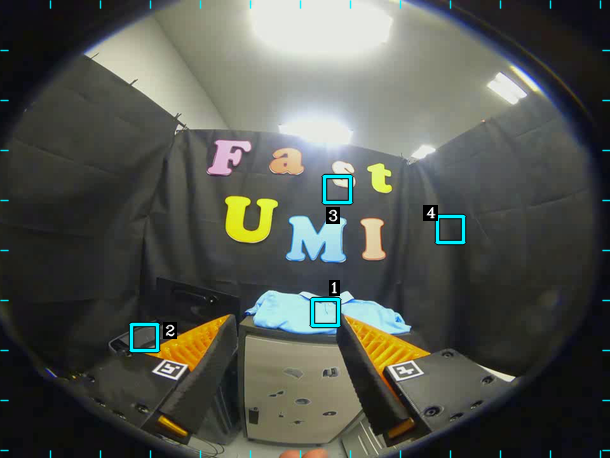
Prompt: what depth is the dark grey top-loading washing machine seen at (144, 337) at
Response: ~44.8 cm.

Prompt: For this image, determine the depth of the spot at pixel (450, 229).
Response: ~94.3 cm.

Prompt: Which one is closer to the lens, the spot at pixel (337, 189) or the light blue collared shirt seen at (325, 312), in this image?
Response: The light blue collared shirt seen at (325, 312).

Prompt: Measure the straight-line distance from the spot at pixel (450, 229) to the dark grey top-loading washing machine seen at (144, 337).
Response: ~155.0 cm.

